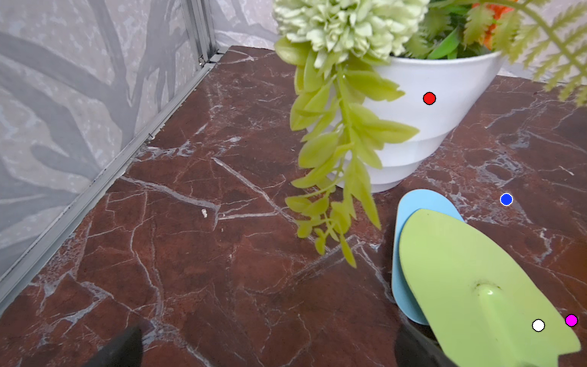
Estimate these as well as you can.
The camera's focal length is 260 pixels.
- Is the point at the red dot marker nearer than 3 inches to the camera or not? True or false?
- false
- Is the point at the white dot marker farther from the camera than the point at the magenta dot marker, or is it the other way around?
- the point at the magenta dot marker
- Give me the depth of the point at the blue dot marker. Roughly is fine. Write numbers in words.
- nine inches
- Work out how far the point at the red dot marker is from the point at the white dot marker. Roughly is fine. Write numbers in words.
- five inches
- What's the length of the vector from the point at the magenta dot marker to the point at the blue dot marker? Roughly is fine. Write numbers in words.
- three inches
